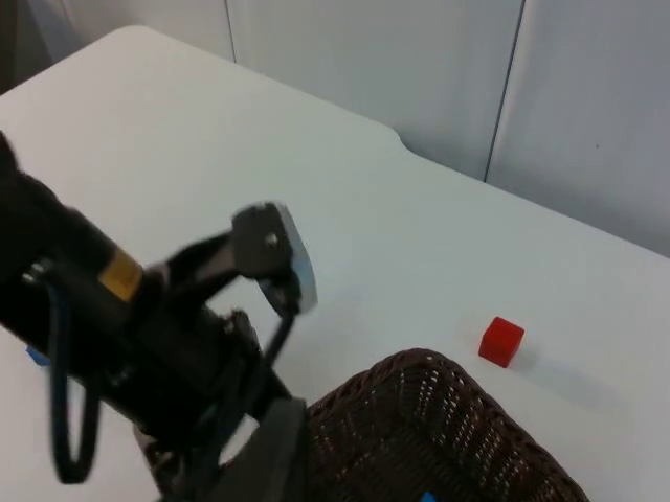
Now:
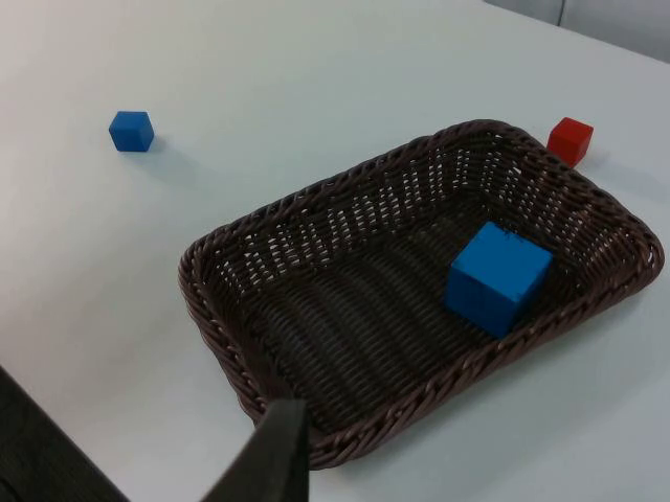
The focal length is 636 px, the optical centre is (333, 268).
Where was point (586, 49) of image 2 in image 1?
[514, 212]
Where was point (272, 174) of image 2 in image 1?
hidden
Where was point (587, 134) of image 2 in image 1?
[519, 337]
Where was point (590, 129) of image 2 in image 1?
[522, 331]
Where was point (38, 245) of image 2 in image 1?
out of view
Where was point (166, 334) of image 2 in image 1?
out of view
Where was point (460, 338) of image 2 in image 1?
out of view
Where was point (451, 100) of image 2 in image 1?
[384, 283]
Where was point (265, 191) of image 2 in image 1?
hidden
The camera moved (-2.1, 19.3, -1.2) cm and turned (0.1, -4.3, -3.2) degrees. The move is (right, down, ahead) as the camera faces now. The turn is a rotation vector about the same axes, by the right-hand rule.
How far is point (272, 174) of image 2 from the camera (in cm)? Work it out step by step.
Match in image 1: hidden, so can't triangulate
Depth ≈ 60.0 cm
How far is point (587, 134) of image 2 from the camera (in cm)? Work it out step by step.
Match in image 1: (519, 337)
Lens distortion: small
Corrected for the turn = (519, 337) rotated by (-0.1, 4.3, 3.2) degrees = (568, 352)
Shift in y = 352 - 134 = 218 px
Pixels from centre = 352 - 268 = 84 px
Depth = (focal length * move down - pixels from centre * move ahead) / shift = (636 * 19.3 - 84 * (-1.2)) / 218 = (12274.8 - (-100.8)) / 218 = 12375.6 / 218 = 56.8 cm
